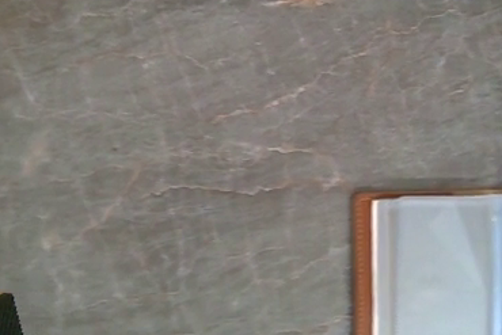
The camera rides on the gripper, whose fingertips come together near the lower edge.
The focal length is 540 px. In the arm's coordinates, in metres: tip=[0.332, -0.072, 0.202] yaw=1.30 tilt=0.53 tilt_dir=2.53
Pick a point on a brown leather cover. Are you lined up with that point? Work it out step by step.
Brown leather cover: pixel (362, 201)
Going straight down, the gripper lands at: (213, 205)
Offset right in the image ≈ 0.080 m
Offset up in the image ≈ 0.000 m
Image right, in the arm's axes = (cos(yaw), sin(yaw)) = (cos(1.30), sin(1.30)) = (0.267, 0.964)
Image up, in the arm's axes = (-sin(yaw), cos(yaw)) = (-0.964, 0.267)
Move = offset right × image right + offset up × image up = 0.080 × (0.267, 0.964) + 0.000 × (-0.964, 0.267) = (0.021, 0.077) m
New position = tip + move = (0.332, -0.072) + (0.021, 0.077) = (0.353, 0.005) m
Length of the move = √(0.021² + 0.077²) = 0.080 m
Lined up (within 0.02 m)? 0.080 ≥ 0.02, so no
